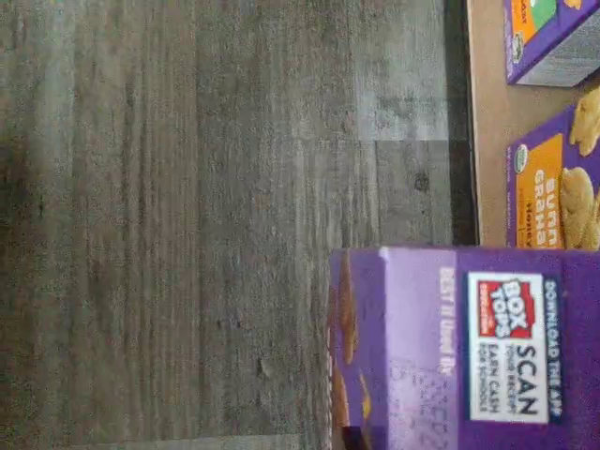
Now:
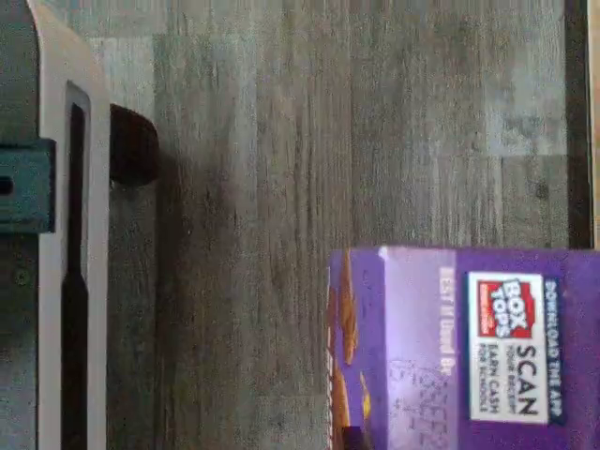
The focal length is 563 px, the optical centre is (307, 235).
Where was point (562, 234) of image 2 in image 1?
[444, 231]
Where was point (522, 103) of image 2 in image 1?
[398, 80]
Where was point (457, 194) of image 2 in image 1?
[324, 183]
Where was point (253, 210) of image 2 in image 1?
[66, 200]
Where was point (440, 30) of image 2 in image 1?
out of view
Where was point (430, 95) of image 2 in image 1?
[293, 66]
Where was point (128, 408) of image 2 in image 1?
out of view
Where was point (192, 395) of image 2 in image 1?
out of view
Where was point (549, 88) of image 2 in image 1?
[427, 64]
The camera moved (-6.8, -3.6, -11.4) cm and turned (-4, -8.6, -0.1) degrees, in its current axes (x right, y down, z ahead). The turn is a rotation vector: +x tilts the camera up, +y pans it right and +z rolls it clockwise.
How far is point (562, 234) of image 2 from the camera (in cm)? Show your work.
In image 1: (444, 231)
Lens distortion: small
Corrected for the turn = (444, 231) rotated by (4, 8.6, 0.1) degrees = (538, 191)
Parallax in y = 191 - 234 = -43 px
Pixels from centre = 191 - 235 = -44 px
Depth = (focal length * move down - pixels from centre * move ahead) / parallax = (563 * (-3.6) - (-44) * (-11.4)) / (-43) = (-2026.8 - 501.6) / (-43) = -2528.4 / (-43) = 58.8 cm
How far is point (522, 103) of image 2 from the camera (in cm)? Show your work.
In image 1: (398, 80)
Lens distortion: small
Corrected for the turn = (398, 80) rotated by (4, 8.6, 0.1) degrees = (491, 30)
Parallax in y = 30 - 103 = -73 px
Pixels from centre = 30 - 235 = -205 px
Depth = (focal length * move down - pixels from centre * move ahead) / parallax = (563 * (-3.6) - (-205) * (-11.4)) / (-73) = (-2026.8 - 2337) / (-73) = -4363.8 / (-73) = 59.8 cm
